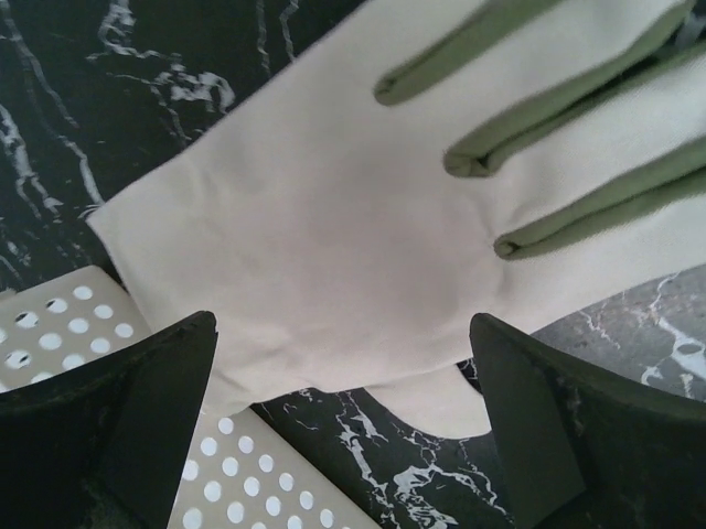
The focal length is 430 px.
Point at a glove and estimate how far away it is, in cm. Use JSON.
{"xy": [314, 223], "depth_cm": 18.0}
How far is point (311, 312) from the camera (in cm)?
19.1
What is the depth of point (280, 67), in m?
0.172
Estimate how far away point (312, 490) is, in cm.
23.8
